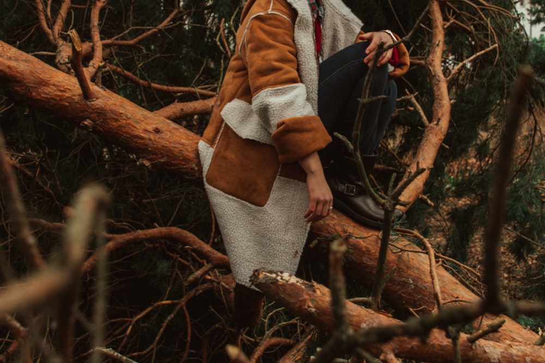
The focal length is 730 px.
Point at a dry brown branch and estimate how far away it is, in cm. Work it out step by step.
Location: (502, 187)
Edges: (486, 301), (522, 68)
Apparent size = sqrt((522 - 486)**2 + (301 - 68)**2) = 236 px
Physical size ~ 38.0 cm
Distance = focal length * physical size / apparent size = 730 * 38.0 / 236 = 117.5 cm
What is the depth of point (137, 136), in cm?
261.3
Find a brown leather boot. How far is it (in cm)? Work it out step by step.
Location: (355, 190)
Edges: (333, 156), (380, 227)
Apparent size = sqrt((380 - 333)**2 + (227 - 156)**2) = 85 px
Physical size ~ 29.8 cm
Distance = focal length * physical size / apparent size = 730 * 29.8 / 85 = 255.9 cm
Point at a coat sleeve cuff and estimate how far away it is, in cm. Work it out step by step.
Location: (299, 137)
Edges: (274, 146), (325, 129)
Apparent size = sqrt((325 - 274)**2 + (146 - 129)**2) = 54 px
Physical size ~ 16.9 cm
Distance = focal length * physical size / apparent size = 730 * 16.9 / 54 = 228.5 cm
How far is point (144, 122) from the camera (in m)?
2.64
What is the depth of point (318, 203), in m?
2.36
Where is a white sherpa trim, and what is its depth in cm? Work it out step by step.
Location: (260, 225)
Edges: (198, 145), (296, 269)
Apparent size = sqrt((296 - 198)**2 + (269 - 145)**2) = 158 px
Physical size ~ 54.3 cm
Distance = focal length * physical size / apparent size = 730 * 54.3 / 158 = 250.9 cm
